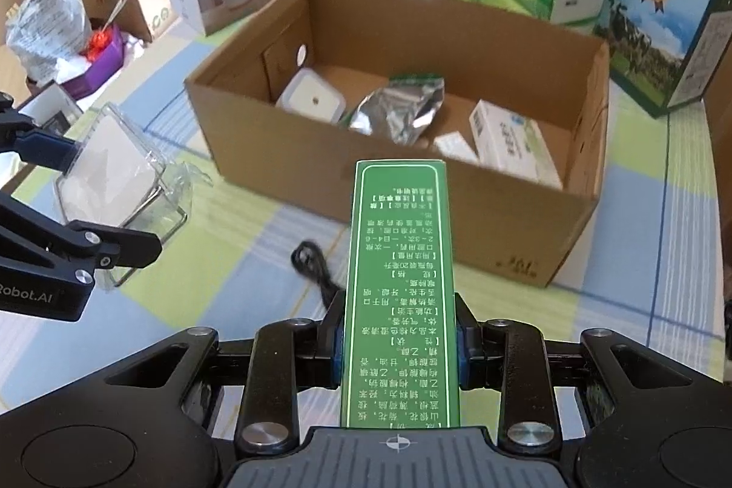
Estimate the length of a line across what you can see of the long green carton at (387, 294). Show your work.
Physical size ≈ 2.7 cm
Edges: (347, 295), (454, 293)
Apparent size = √((454 − 347)² + (295 − 293)²) = 107 px
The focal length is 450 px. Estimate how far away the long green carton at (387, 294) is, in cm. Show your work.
Depth = focal length × physical size ÷ apparent size = 450 × 2.7 ÷ 107 = 11.4 cm
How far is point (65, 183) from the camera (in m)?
0.194
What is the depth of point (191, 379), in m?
0.069
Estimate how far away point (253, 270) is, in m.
0.385
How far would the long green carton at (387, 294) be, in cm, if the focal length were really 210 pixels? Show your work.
Depth = focal length × physical size ÷ apparent size = 210 × 2.7 ÷ 107 = 5.3 cm
